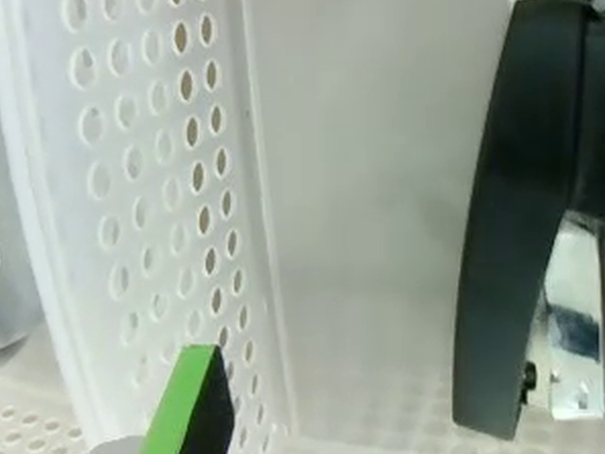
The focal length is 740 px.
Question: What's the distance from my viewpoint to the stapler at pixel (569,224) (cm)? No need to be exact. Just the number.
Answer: 16

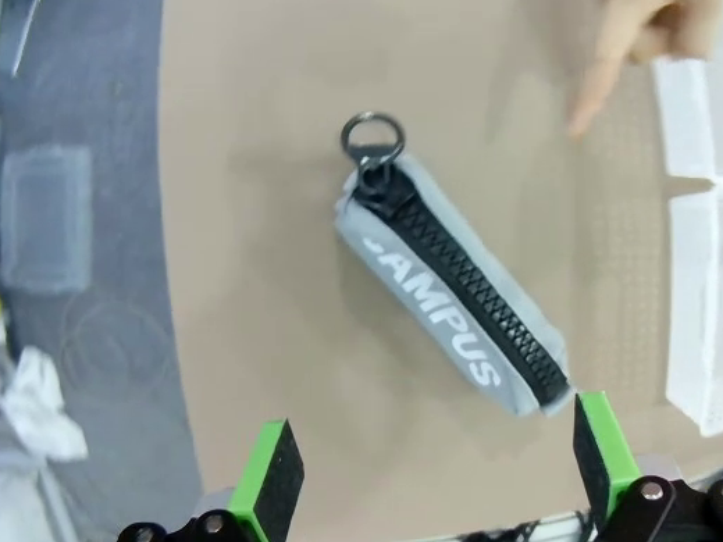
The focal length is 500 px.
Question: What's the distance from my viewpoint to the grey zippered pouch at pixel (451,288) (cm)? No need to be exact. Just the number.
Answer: 30

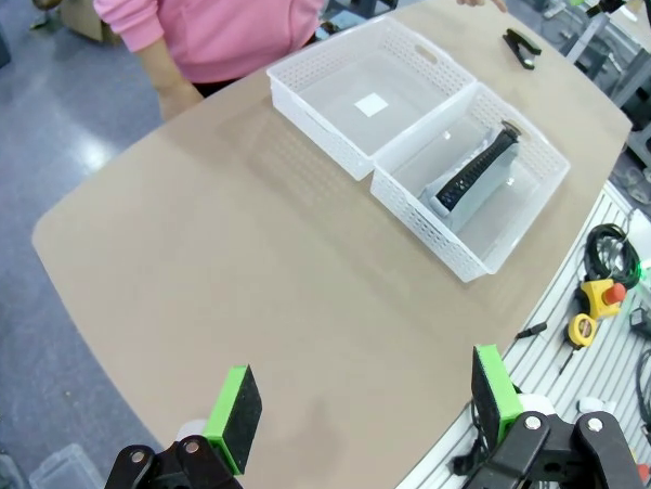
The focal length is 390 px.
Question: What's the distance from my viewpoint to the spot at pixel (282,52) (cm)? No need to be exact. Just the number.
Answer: 75

